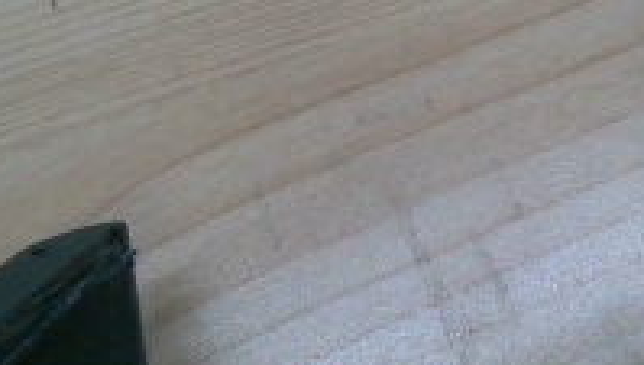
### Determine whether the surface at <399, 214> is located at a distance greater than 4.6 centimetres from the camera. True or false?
True.

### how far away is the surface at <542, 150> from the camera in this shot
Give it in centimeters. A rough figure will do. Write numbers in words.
Eleven centimetres.

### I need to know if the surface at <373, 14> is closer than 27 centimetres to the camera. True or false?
True.

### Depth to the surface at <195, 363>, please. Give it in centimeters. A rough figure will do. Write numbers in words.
Ten centimetres.

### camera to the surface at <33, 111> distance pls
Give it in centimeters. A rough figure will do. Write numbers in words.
Twelve centimetres.

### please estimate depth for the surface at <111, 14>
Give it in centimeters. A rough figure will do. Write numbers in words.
Thirteen centimetres.

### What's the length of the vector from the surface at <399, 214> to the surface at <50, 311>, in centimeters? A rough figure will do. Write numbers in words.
Five centimetres.

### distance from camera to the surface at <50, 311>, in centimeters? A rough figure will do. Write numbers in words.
Seven centimetres.

